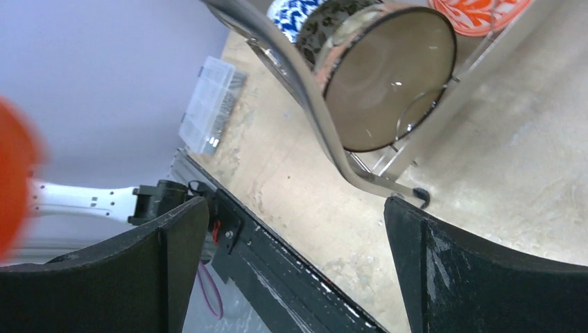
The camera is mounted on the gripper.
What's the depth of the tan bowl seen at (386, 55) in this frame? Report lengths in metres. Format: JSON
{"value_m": 0.267}
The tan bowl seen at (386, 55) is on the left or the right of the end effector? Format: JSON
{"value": "right"}
